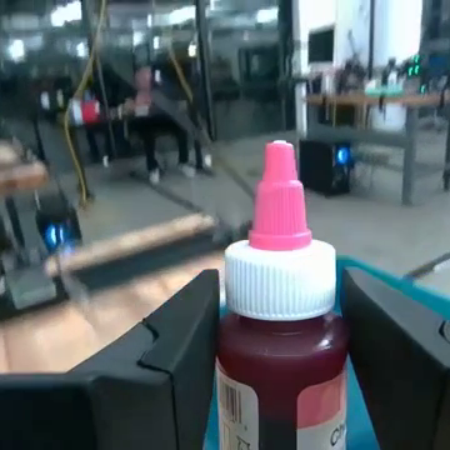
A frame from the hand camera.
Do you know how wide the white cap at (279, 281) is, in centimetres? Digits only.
1.5
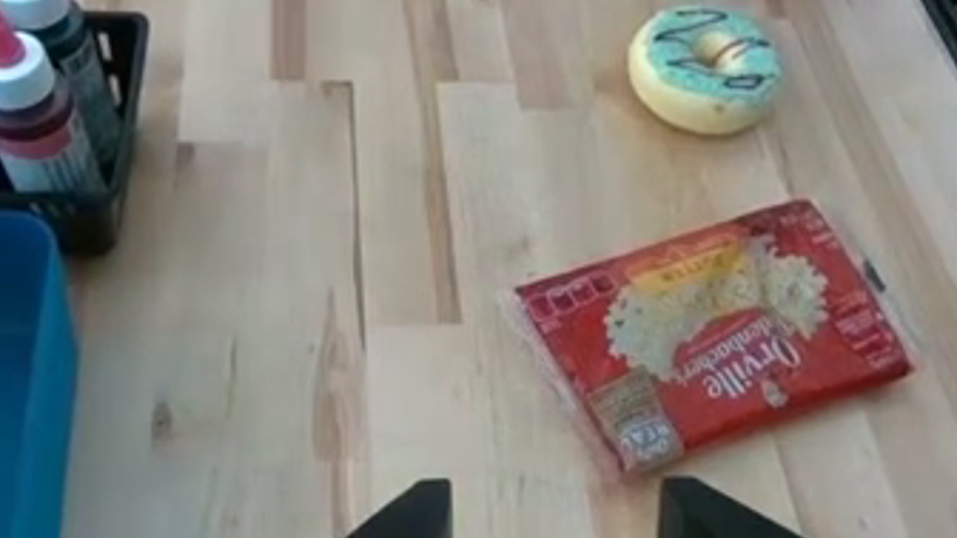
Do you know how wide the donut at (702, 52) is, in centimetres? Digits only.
7.8
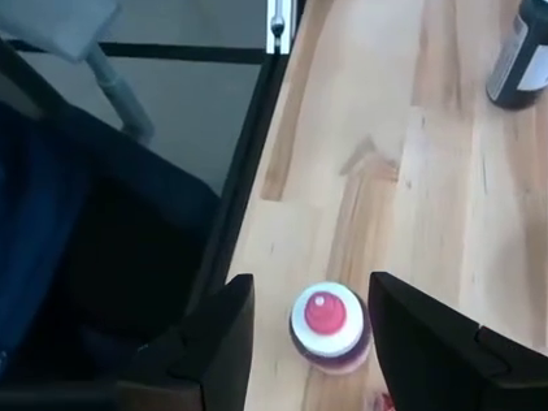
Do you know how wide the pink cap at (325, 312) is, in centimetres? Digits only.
1.5
